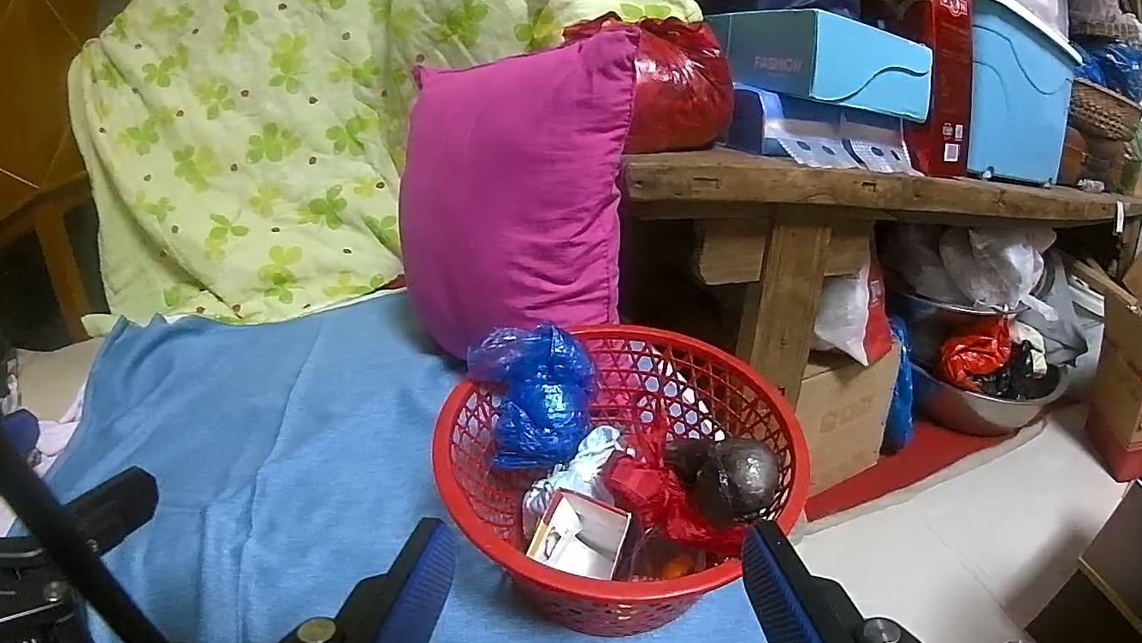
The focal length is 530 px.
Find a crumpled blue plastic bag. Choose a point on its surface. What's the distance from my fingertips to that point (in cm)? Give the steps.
Where the fingertips would meet: at (597, 530), depth ≈ 12.9 cm
Crumpled blue plastic bag: at (538, 395), depth ≈ 35.8 cm
Ahead = object depth - fingertip depth = 35.8 - 12.9 = 22.9 cm
Right of the fingertips ≈ -3.8 cm
Down from the fingertips ≈ -3.0 cm
Straight-line distance = √(ahead² + right² + down²) = √(22.9² + (-3.8)² + (-3.0)²) = 23.4 cm
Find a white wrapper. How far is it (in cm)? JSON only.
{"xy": [585, 455], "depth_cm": 35.2}
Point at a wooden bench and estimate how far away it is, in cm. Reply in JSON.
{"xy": [884, 193], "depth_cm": 55.1}
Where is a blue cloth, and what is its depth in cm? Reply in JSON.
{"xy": [243, 433], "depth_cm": 55.2}
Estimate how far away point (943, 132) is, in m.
0.552
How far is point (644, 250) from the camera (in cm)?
84.4
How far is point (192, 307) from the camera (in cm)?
85.0
